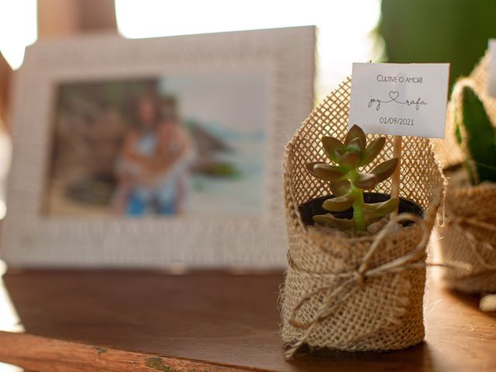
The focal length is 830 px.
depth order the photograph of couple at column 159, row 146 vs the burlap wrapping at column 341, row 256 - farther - The photograph of couple
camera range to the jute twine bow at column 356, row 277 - 14.1 in
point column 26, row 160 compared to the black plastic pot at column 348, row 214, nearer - The black plastic pot at column 348, row 214
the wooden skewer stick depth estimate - 15.1 in
